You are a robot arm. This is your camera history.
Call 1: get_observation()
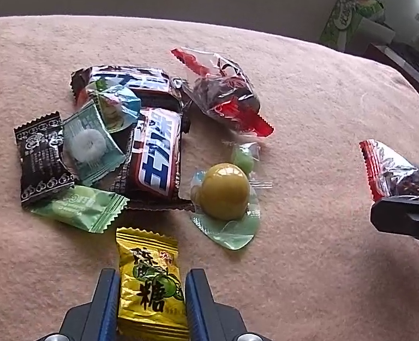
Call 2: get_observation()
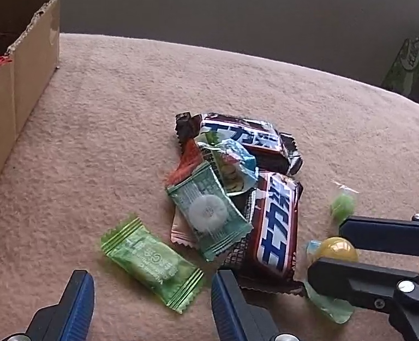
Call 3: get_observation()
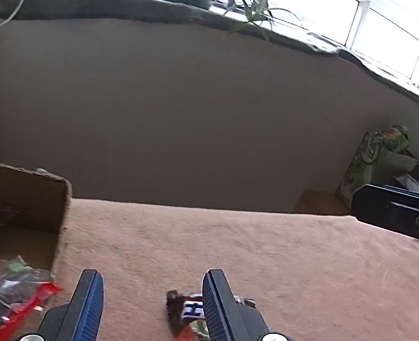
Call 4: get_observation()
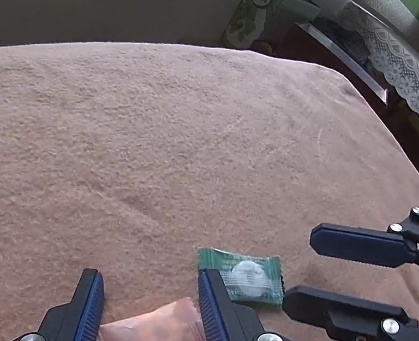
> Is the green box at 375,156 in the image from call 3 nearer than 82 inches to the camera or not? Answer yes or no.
yes
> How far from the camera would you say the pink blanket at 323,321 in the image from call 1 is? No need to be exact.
6 inches
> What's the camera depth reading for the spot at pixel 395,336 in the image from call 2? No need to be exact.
6 inches
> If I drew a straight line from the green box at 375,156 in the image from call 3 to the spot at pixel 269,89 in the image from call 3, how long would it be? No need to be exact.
17 inches
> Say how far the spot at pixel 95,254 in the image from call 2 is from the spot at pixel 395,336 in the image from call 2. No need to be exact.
7 inches
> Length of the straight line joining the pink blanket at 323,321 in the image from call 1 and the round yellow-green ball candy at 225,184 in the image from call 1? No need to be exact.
3 inches
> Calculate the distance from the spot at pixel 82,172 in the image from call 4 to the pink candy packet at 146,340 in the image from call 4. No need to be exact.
3 inches
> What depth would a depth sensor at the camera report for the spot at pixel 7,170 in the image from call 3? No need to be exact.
10 inches
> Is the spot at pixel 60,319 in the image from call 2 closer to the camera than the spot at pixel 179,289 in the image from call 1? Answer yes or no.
yes
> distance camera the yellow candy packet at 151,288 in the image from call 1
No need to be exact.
4 inches
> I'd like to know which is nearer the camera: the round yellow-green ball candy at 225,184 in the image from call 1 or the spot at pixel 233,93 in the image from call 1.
the round yellow-green ball candy at 225,184 in the image from call 1
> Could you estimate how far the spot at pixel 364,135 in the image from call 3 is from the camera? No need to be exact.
40 inches
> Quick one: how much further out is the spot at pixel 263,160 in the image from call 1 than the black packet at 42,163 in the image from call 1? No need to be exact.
3 inches
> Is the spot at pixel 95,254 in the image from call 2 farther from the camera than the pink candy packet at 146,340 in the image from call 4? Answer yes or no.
yes
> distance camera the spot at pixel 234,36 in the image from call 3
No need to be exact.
28 inches
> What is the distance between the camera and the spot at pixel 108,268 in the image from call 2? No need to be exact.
5 inches
